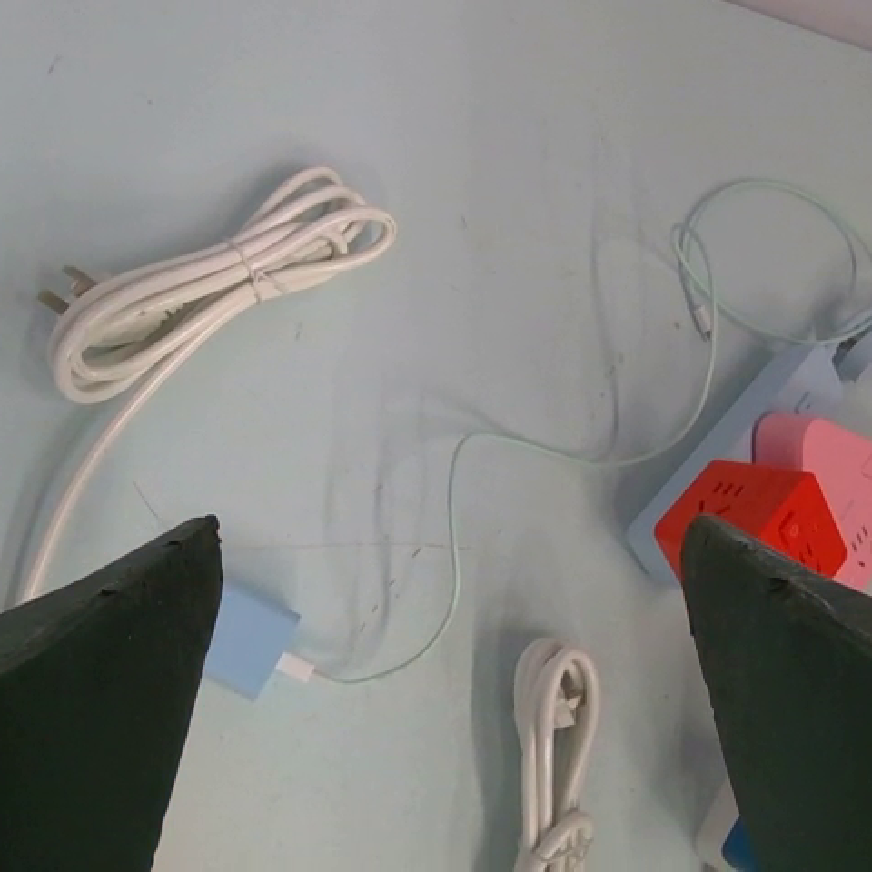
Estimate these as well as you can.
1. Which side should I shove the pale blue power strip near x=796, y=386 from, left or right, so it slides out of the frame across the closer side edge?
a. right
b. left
b
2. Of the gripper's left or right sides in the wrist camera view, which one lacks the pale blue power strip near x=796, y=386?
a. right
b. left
b
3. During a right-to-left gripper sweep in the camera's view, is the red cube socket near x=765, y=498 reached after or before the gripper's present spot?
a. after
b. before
b
